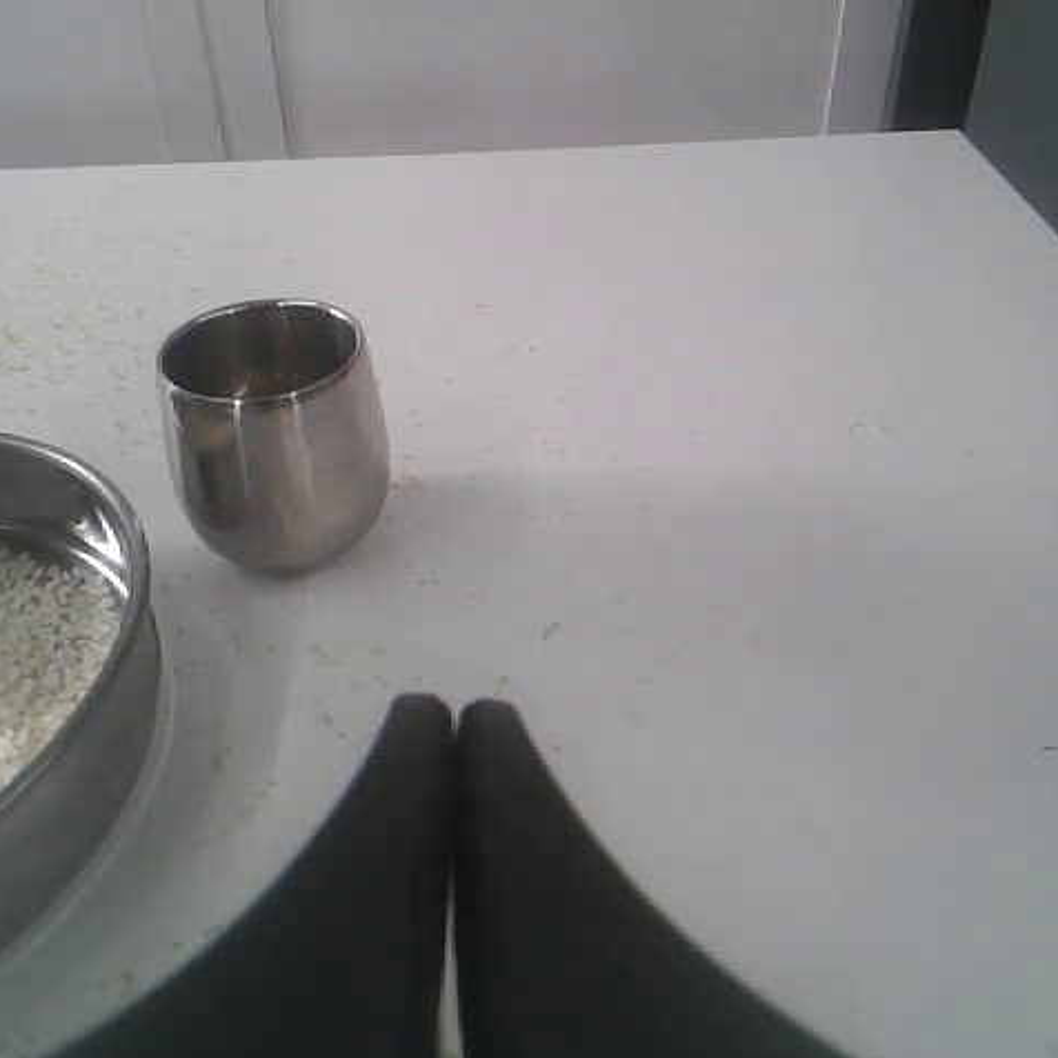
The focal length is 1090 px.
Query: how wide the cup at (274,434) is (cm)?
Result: 7.5 cm
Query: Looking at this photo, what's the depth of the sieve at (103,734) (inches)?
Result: 11.4 in
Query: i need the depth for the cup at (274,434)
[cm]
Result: 35.1 cm
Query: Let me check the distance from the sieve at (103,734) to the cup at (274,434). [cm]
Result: 10.8 cm
